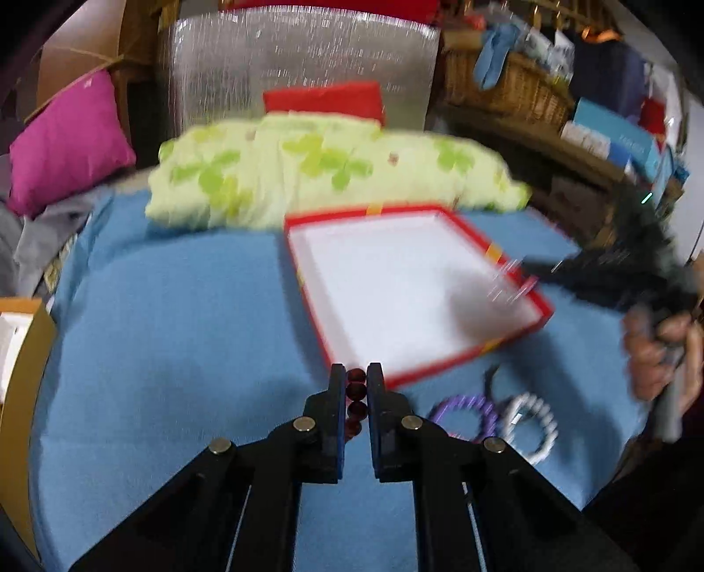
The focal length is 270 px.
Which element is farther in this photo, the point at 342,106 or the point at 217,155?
the point at 342,106

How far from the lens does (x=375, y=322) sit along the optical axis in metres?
0.26

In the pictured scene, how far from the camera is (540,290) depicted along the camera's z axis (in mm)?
332

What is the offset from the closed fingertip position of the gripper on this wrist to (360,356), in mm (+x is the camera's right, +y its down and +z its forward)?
(7, 12, 99)

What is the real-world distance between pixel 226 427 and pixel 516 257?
46.5cm

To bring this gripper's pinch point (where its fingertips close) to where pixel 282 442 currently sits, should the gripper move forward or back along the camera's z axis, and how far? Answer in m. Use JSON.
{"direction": "back", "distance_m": 0.059}

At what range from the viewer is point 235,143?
1.166 feet

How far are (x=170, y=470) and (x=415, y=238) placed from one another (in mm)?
396

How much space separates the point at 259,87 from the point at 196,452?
1.01 meters

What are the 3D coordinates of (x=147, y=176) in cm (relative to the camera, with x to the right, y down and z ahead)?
(-49.8, -30.7, 46.4)

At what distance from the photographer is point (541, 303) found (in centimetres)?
27.1

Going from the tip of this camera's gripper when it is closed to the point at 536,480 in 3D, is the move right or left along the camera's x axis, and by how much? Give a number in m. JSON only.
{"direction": "right", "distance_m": 0.050}

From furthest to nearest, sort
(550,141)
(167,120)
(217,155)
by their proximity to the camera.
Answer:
(167,120) > (550,141) > (217,155)

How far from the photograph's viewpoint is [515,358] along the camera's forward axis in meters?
0.24

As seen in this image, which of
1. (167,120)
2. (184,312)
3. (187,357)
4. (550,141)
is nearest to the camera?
(187,357)

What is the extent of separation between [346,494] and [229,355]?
15.2 cm

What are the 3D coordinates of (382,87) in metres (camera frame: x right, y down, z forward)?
(0.111, -0.791, 0.760)

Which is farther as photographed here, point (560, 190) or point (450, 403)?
point (560, 190)

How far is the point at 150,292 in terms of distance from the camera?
27.1 cm

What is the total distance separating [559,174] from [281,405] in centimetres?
111.4

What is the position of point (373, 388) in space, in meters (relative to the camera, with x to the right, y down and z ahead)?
(0.008, 0.033, 0.101)

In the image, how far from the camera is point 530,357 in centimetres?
24.1

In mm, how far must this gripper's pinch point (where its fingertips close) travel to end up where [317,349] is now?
111

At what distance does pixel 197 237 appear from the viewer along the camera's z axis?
1.204ft

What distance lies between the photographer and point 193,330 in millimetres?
238

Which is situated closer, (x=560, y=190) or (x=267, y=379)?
(x=267, y=379)

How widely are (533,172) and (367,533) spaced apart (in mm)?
1176
